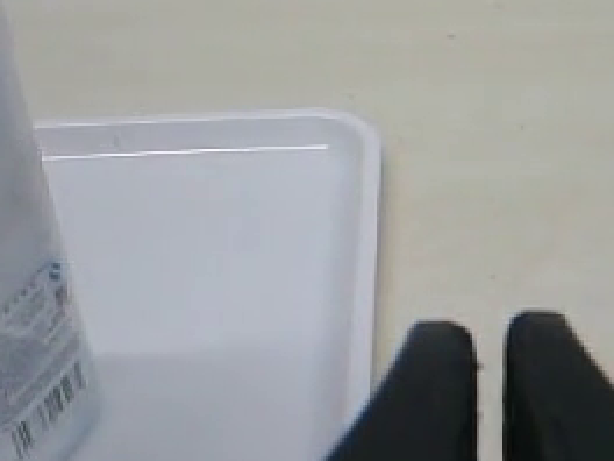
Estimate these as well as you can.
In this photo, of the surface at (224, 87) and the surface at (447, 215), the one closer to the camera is the surface at (447, 215).
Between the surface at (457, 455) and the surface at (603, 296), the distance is 12.3 inches.
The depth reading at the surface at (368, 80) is 20.1 inches.
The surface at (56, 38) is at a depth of 22.4 inches.
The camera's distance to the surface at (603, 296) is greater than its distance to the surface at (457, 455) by 11.8 inches.
